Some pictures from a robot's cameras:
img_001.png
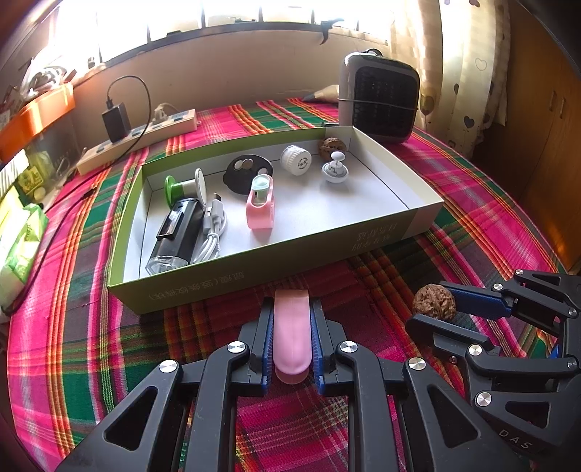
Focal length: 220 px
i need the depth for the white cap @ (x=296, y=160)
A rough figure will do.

20 centimetres

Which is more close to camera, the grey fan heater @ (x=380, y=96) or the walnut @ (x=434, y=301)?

the walnut

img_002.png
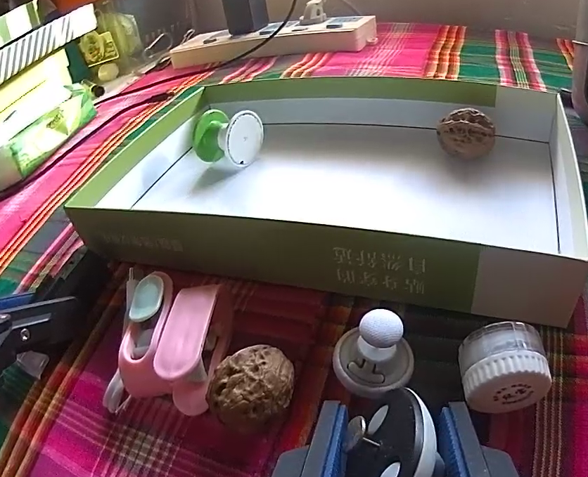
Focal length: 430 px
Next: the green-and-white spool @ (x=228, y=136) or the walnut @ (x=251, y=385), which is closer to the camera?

the walnut

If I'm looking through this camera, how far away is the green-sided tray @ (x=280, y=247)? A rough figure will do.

16 centimetres

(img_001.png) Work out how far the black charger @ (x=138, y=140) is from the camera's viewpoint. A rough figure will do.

28 centimetres

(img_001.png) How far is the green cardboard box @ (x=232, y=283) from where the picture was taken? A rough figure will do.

13 centimetres

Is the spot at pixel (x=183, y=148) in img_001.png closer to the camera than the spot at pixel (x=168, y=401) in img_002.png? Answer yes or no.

no

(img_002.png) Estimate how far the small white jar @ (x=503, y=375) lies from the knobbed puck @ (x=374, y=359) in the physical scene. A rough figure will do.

4 centimetres

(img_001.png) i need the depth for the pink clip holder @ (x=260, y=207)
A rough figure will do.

15 centimetres

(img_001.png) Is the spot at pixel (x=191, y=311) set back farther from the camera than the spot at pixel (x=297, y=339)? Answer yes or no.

yes

